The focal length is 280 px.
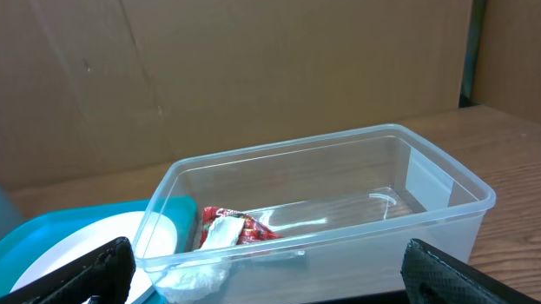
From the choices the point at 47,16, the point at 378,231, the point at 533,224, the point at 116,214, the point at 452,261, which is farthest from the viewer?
the point at 47,16

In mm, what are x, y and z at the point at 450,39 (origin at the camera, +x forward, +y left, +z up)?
(600, -384, 241)

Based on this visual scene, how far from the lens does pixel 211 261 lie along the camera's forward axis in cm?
23.2

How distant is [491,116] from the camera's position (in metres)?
0.597

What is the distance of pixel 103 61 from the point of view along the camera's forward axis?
532 mm

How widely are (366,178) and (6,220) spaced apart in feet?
1.943

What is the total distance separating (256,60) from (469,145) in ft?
1.398

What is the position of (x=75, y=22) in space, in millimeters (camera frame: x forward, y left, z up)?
(498, 354, 235)

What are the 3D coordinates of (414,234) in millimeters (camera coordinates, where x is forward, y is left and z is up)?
(240, -123, -71)

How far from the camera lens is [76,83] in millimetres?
542

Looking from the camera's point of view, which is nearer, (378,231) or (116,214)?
(378,231)

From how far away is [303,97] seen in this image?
612 millimetres

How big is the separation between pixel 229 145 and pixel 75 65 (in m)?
0.337

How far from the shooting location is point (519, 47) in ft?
1.802

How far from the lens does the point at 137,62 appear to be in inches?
21.30

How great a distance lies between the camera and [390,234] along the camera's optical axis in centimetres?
23.5

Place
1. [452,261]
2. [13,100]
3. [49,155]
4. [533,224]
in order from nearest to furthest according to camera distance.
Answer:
[452,261], [533,224], [13,100], [49,155]

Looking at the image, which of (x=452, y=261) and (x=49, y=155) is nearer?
(x=452, y=261)

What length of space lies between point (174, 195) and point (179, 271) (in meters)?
0.127

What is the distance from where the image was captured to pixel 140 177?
588 millimetres

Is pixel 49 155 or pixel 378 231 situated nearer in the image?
pixel 378 231

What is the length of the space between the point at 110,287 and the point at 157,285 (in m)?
0.195

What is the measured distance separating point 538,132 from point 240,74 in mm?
562
